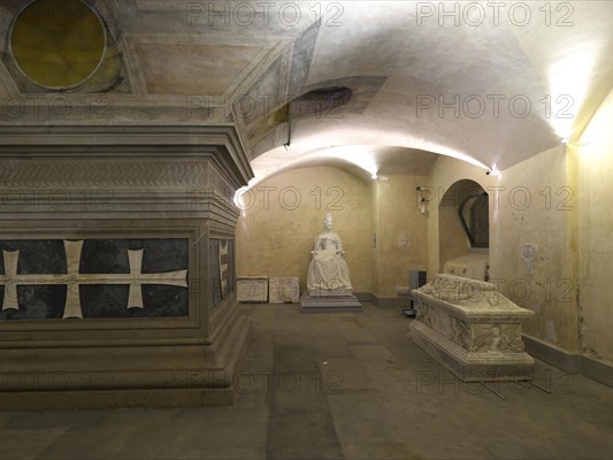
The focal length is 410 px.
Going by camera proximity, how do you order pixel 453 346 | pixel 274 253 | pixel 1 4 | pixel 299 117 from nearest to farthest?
pixel 1 4 < pixel 453 346 < pixel 299 117 < pixel 274 253

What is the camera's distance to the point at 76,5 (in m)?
3.22

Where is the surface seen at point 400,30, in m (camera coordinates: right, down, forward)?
(0.85, -1.79, 3.67)

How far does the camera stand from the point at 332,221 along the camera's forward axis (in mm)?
11015

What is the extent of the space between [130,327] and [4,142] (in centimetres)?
191

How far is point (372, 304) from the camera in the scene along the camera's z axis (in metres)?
10.4

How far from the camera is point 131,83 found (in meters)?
3.54

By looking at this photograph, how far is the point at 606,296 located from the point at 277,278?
23.6 feet

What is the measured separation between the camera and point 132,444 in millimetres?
2822

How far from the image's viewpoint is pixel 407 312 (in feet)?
27.9

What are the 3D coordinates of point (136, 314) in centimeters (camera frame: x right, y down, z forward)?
(-156, 77, 370)

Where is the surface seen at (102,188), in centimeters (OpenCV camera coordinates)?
(-182, -38, 361)

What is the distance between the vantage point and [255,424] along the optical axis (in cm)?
314

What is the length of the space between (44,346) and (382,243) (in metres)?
7.64

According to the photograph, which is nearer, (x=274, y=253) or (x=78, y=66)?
(x=78, y=66)

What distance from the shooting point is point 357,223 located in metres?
11.1

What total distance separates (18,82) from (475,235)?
27.7 ft

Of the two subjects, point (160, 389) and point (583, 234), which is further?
point (583, 234)

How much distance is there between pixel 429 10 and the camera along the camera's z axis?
3.42 m

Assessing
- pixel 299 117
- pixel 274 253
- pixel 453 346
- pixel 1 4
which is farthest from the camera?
pixel 274 253

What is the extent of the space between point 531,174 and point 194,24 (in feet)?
15.0

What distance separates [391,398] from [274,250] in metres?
7.37
